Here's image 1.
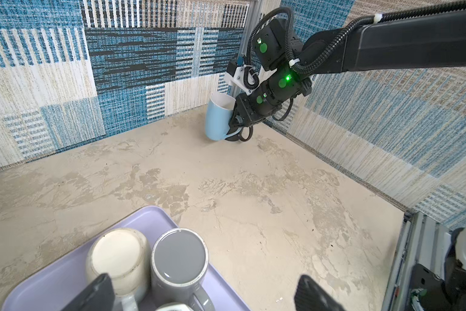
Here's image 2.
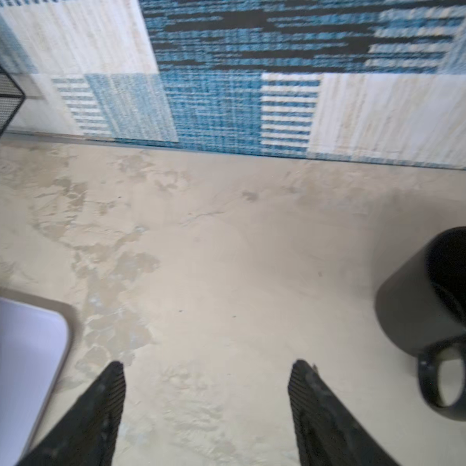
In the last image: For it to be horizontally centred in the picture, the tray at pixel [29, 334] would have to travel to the right.
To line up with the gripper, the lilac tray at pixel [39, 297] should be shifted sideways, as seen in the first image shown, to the right.
